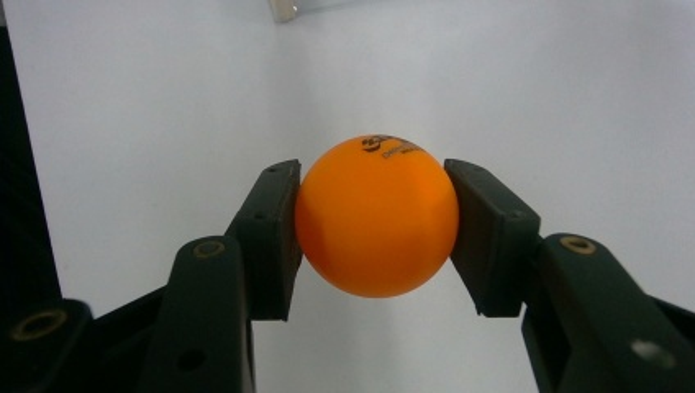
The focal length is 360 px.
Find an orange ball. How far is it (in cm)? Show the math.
Pixel: (377, 205)
Endpoints: (341, 145), (412, 287)
Size in pixels = sqrt((412 - 341)^2 + (287 - 145)^2) = 159 px
Actual size ≈ 4.1 cm
Depth = focal length * actual size / size in pixels = 360 * 4.1 / 159 = 9.3 cm
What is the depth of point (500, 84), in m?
0.195
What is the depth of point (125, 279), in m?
0.212
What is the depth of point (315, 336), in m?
0.206
